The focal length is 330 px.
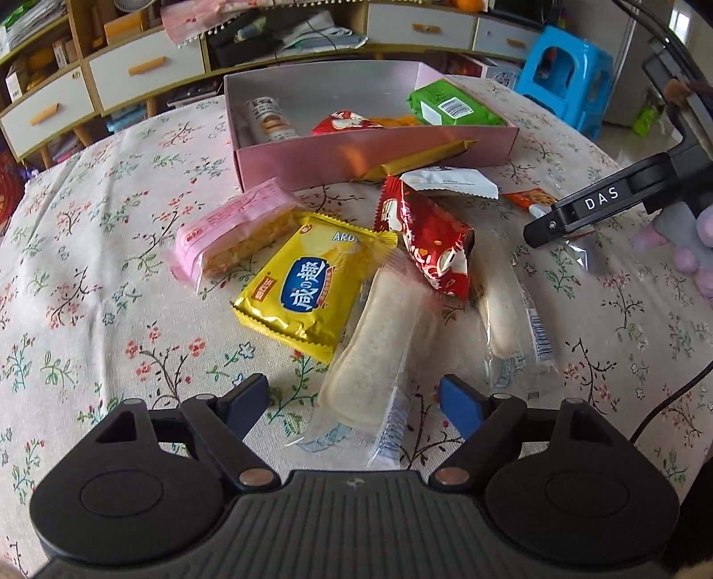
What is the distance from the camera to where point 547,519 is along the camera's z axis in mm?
42

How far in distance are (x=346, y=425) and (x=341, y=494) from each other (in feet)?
0.273

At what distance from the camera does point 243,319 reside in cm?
16.5

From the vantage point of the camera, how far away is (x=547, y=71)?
3.698 feet

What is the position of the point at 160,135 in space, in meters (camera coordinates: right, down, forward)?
(-0.222, -0.192, 0.299)

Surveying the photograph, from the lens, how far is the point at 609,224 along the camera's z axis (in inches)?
9.97

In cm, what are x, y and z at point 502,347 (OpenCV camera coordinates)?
(7.7, 2.3, 15.8)

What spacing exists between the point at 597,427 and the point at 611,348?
0.491ft

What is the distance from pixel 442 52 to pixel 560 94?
62.6cm

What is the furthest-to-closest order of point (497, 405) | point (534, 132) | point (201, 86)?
point (201, 86) → point (534, 132) → point (497, 405)

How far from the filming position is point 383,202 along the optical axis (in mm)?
183

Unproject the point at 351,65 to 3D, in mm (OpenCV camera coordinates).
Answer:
(-2, -290, 330)

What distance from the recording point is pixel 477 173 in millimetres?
191

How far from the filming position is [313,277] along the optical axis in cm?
16.9

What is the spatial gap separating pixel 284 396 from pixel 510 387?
0.117 metres

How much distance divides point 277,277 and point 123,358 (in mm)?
106

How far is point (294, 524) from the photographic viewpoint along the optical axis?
0.047 meters

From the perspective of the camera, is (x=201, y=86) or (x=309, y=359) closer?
(x=309, y=359)

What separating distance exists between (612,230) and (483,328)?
8.29 inches

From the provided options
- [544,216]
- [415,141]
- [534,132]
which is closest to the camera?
[544,216]

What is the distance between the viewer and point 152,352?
0.539 ft

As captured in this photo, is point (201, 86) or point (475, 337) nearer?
point (475, 337)
